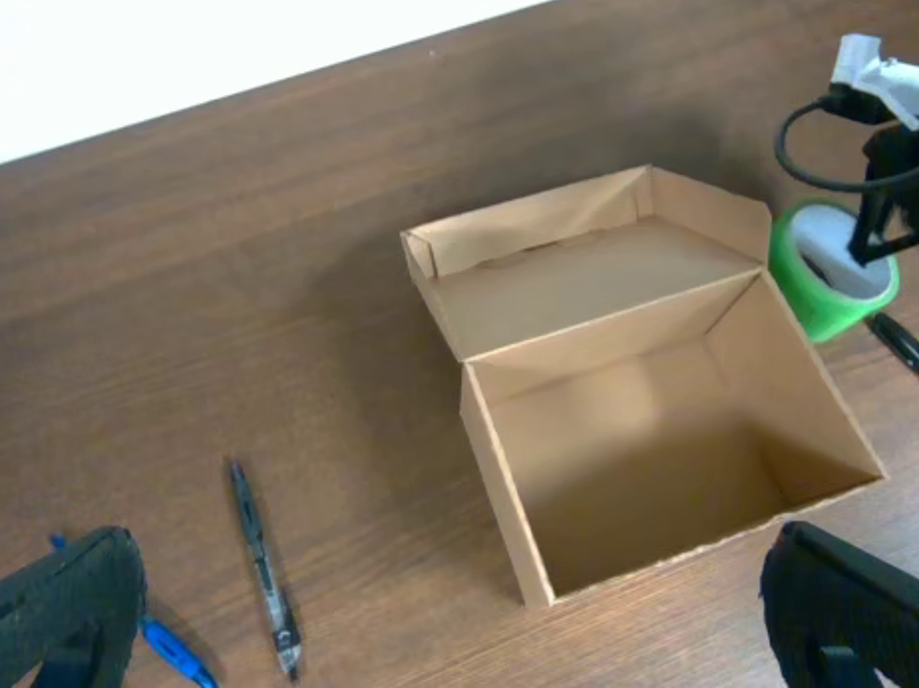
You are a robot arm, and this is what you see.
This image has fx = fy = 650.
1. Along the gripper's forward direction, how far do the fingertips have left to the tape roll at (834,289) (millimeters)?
About 333 mm
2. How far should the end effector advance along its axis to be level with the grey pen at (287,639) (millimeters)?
About 194 mm
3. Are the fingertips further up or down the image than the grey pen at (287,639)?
Up
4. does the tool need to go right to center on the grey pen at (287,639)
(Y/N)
N
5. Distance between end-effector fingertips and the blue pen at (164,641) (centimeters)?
About 37 cm
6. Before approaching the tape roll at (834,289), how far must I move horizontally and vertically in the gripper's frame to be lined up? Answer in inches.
Right: 10 in, then down: 4 in
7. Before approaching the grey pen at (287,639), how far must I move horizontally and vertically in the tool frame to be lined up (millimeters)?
Left: 106 mm, then down: 264 mm
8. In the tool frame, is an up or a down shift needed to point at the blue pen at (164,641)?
Down
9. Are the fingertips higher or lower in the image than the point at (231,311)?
Lower
